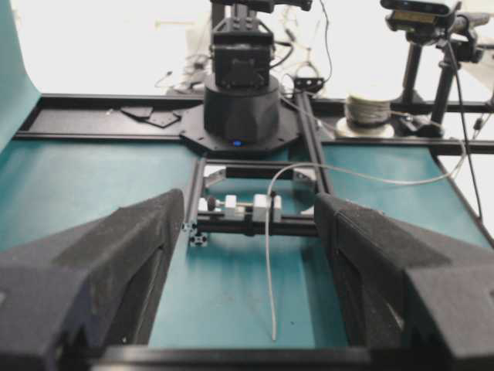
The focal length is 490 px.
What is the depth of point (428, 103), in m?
0.92
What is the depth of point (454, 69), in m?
0.64
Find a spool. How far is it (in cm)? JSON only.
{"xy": [367, 110], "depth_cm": 82.4}
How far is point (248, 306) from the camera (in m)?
0.51
